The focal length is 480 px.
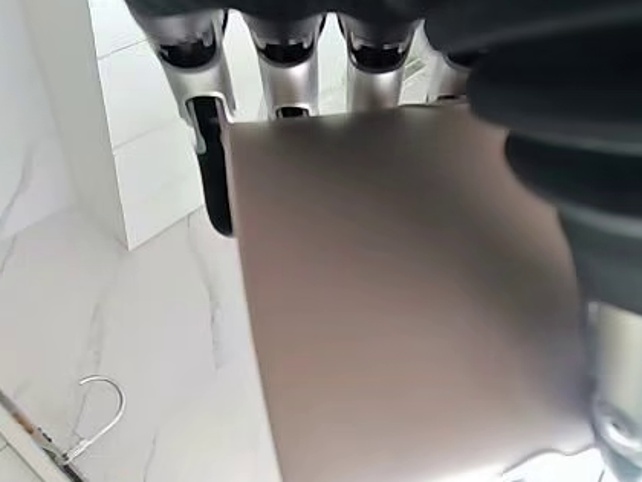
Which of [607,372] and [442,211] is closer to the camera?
[607,372]

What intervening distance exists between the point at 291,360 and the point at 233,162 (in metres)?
0.04

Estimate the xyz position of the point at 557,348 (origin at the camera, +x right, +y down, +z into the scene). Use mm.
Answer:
(42, 19, 81)

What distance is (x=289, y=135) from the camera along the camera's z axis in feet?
0.35

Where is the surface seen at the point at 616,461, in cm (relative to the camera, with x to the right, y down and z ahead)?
(5.1, 3.8, 7.8)

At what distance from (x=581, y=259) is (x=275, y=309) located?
0.05 meters

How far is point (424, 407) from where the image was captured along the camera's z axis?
0.278 ft

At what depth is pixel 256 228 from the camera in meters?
0.09

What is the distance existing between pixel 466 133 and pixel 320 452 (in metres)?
0.07

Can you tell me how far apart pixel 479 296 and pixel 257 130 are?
0.06 m

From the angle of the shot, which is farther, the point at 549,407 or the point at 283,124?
the point at 283,124

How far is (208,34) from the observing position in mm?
118

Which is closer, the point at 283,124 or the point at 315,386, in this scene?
the point at 315,386

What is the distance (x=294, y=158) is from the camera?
104 mm

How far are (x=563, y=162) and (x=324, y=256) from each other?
0.155ft

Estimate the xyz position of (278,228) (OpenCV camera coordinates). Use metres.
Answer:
(-0.008, -0.002, 0.094)

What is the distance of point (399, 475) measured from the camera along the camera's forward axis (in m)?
0.09

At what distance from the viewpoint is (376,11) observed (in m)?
0.09

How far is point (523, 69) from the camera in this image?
5.5 centimetres

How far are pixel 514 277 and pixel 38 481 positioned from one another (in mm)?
1753

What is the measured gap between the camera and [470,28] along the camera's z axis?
5.8 centimetres
